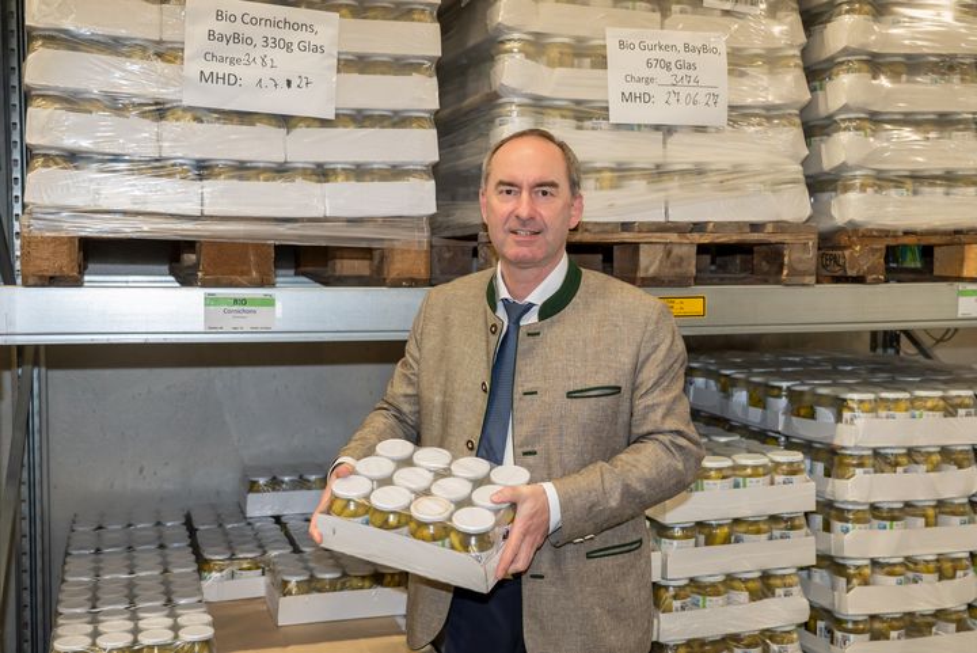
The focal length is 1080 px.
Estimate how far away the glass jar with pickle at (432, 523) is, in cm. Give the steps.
Edge pixels: (432, 495), (432, 542)
Actual size ≈ 11.0 cm
Size in pixels = 542 − 495 = 47 px
Distance = focal length × actual size / size in pixels = 1080 × 11.0 / 47 = 252.8 cm
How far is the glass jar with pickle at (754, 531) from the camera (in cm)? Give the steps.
Edge pixels: (732, 532), (771, 528)
Actual size ≈ 13.9 cm
Size in pixels = √((771 − 732)² + (532 − 528)²) = 39 px
Distance = focal length × actual size / size in pixels = 1080 × 13.9 / 39 = 384.9 cm
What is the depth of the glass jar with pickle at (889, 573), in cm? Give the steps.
Edge pixels: (871, 571), (907, 571)
Actual size ≈ 13.2 cm
Size in pixels = 907 − 871 = 36 px
Distance = focal length × actual size / size in pixels = 1080 × 13.2 / 36 = 396.0 cm
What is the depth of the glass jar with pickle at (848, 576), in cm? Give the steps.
Edge pixels: (831, 574), (871, 574)
Actual size ≈ 14.8 cm
Size in pixels = 871 − 831 = 40 px
Distance = focal length × actual size / size in pixels = 1080 × 14.8 / 40 = 399.6 cm
